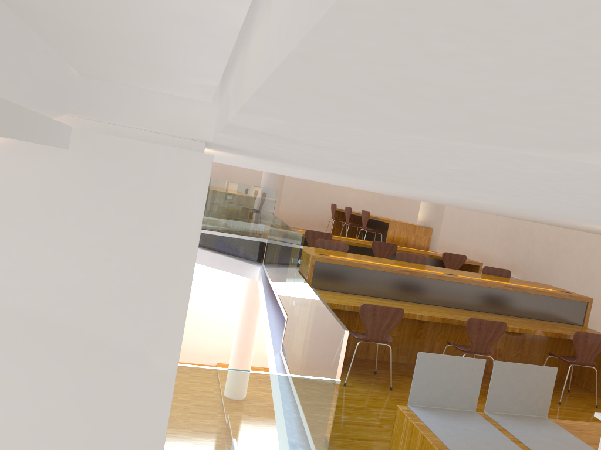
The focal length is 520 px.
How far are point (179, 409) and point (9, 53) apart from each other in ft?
6.82

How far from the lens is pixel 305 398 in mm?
2839

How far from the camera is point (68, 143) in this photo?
44.2 inches

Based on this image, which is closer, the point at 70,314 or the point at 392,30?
the point at 392,30

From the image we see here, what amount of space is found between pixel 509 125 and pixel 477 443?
2.73m

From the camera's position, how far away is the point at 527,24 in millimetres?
206

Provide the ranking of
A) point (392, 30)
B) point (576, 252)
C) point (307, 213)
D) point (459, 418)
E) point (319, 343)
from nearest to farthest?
point (392, 30) < point (459, 418) < point (319, 343) < point (576, 252) < point (307, 213)

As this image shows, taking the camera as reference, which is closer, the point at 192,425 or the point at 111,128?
the point at 111,128

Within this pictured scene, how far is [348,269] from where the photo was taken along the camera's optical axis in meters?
4.98

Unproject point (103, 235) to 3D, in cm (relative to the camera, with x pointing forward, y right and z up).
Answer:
(120, -46, -2)

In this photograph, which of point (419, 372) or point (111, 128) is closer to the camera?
point (111, 128)

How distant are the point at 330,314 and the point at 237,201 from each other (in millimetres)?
4740

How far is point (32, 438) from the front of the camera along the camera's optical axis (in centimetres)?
121

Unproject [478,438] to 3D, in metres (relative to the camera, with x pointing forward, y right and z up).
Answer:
(2.80, 0.96, -1.15)

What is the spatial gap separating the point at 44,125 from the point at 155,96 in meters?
0.30

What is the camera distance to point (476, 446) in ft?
8.85

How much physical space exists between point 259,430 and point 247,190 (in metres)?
5.29

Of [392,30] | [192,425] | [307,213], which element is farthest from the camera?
[307,213]

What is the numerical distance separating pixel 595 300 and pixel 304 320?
5.29 m

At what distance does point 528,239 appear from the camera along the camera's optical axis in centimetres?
894

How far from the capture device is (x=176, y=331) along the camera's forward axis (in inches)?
49.7

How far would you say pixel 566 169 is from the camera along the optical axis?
60cm

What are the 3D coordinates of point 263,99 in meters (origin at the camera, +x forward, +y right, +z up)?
(0.50, -0.04, 0.12)
